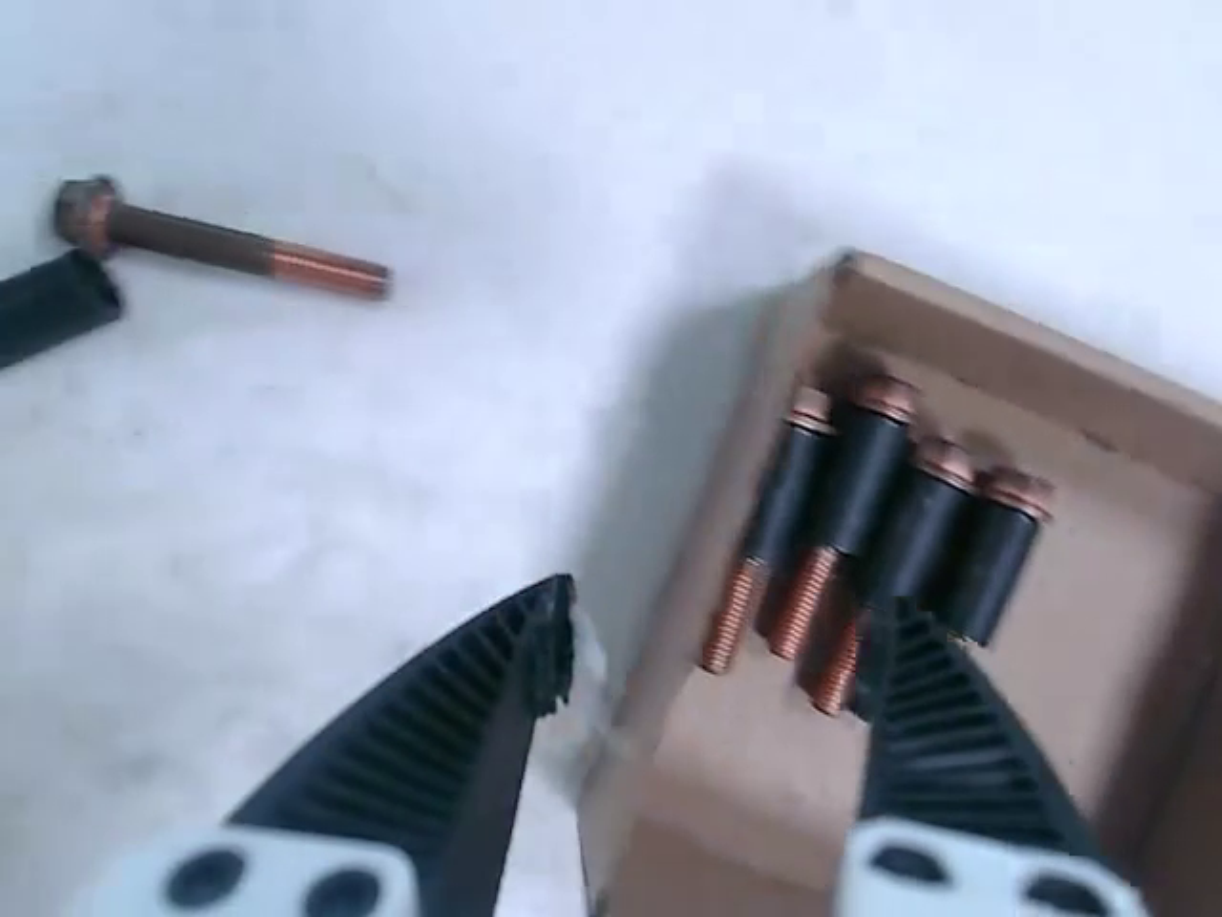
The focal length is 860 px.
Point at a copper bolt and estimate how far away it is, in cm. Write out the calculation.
Location: (749, 583)
Edges: (709, 670), (758, 562)
Span in the image = √((758 - 709)² + (670 - 562)²) = 119 px
Actual span ≈ 2.9 cm
Distance = focal length · actual span / span in the image = 860 · 2.9 / 119 = 21.0 cm
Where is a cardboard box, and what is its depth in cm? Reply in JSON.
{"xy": [718, 801], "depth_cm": 22.2}
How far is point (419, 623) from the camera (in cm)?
21.5
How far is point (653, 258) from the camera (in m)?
0.213
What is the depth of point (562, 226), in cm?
21.1
